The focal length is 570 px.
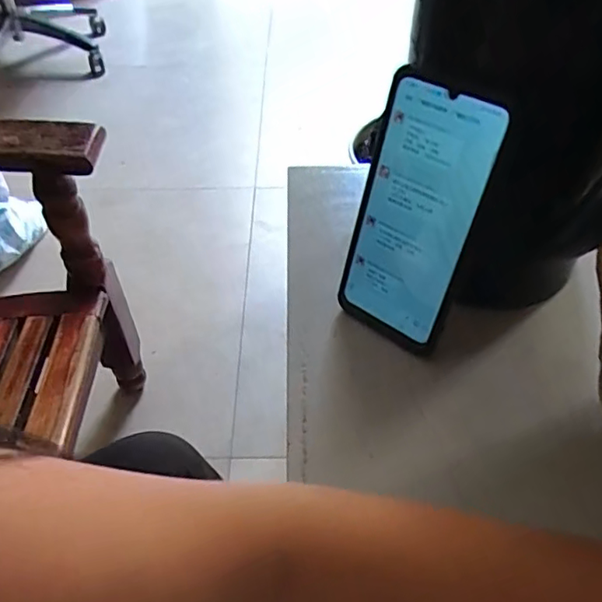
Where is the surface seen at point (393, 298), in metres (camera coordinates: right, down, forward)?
(0.062, -0.002, 0.382)

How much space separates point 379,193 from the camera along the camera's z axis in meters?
0.357

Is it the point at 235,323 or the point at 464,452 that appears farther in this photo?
the point at 235,323

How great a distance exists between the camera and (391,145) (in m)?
0.342

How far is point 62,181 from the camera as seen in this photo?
71.4 cm

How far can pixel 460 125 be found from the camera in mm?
315

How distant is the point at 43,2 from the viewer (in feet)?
7.194

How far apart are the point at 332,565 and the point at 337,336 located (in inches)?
9.42

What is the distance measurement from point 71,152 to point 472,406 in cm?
54.4

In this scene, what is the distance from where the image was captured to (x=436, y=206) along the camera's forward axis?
34.1cm

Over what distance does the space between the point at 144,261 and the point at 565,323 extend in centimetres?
117.6

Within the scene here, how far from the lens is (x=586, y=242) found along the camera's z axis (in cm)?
32.3

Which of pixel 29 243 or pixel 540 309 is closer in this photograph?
pixel 540 309

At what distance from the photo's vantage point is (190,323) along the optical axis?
47.37 inches

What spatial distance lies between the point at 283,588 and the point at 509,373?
0.815ft

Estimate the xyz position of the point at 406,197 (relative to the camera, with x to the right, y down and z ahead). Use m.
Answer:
(0.065, -0.063, 0.351)

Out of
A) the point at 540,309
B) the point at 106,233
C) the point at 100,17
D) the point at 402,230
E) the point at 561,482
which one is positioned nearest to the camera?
the point at 561,482

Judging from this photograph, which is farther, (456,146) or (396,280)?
(396,280)

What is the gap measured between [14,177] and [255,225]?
1.871 ft

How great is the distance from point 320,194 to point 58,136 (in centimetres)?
35.7

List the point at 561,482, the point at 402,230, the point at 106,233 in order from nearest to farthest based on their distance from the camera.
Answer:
the point at 561,482 → the point at 402,230 → the point at 106,233

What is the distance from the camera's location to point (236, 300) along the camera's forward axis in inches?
49.23

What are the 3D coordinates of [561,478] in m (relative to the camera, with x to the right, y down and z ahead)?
(0.146, 0.100, 0.321)
